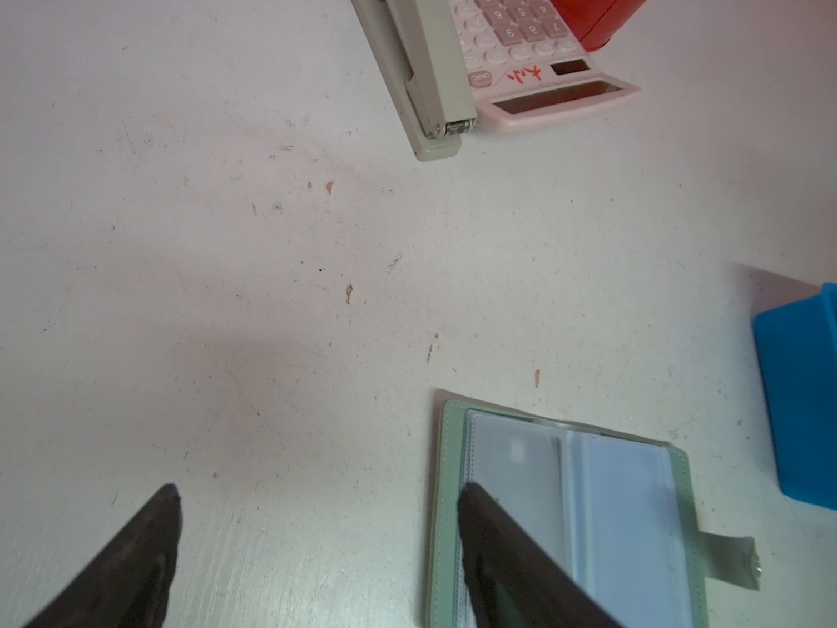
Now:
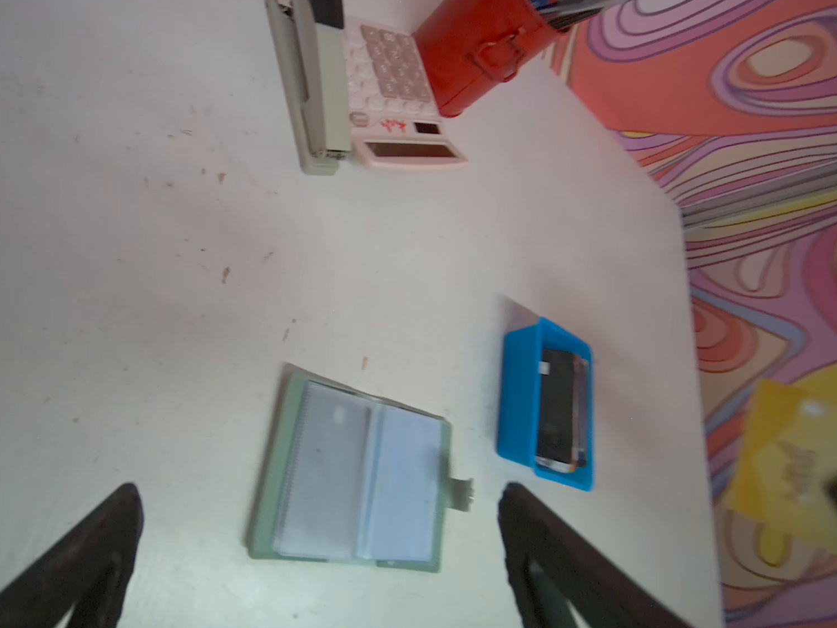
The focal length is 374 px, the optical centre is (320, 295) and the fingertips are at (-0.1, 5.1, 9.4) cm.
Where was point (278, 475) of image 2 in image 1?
[450, 535]
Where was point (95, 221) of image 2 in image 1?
[210, 260]
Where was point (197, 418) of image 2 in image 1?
[340, 464]
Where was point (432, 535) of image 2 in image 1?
[690, 619]
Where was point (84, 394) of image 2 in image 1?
[220, 446]
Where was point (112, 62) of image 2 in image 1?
[208, 99]
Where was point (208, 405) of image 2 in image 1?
[350, 449]
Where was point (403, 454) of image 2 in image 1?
[620, 499]
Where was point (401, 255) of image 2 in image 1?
[562, 231]
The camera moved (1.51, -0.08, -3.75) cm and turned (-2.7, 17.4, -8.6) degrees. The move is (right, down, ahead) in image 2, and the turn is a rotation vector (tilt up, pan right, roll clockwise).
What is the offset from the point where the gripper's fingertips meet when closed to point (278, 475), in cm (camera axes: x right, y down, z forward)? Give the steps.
In image 1: (450, 535)
Lens distortion: small
With the camera's turn undone = (450, 535) rotated by (2.7, -17.4, 8.6) degrees = (297, 509)
Disparity in y = 509 - 475 = 34 px
Pixels from centre = 509 - 295 = 214 px
Depth = (focal length · move down - pixels from centre · move ahead) / disparity = (374 · (-0.08) - 214 · (-3.75)) / 34 = (-29.92 - (-802.5)) / 34 = 772.58 / 34 = 22.7 cm
Right of the camera ≈ -2.6 cm
Down from the camera ≈ 10.3 cm
Offset = (right, down, depth) - fingertips = (-2.6, 10.3, 22.7) - (-0.1, 5.1, 9.4) = (-2.5, 5.2, 13.3) cm
Between the fingers? no
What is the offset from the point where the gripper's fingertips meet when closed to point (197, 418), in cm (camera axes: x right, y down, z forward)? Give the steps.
In image 1: (340, 464)
Lens distortion: small
With the camera's turn undone = (340, 464) rotated by (2.7, -17.4, 8.6) degrees = (200, 442)
Disparity in y = 442 - 418 = 24 px
Pixels from centre = 442 - 295 = 147 px
Depth = (focal length · move down - pixels from centre · move ahead) / disparity = (374 · (-0.08) - 147 · (-3.75)) / 24 = (-29.92 - (-551.25)) / 24 = 521.33 / 24 = 21.7 cm
Right of the camera ≈ -7.2 cm
Down from the camera ≈ 6.7 cm
Offset = (right, down, depth) - fingertips = (-7.2, 6.7, 21.7) - (-0.1, 5.1, 9.4) = (-7.1, 1.6, 12.3) cm
Between the fingers? no
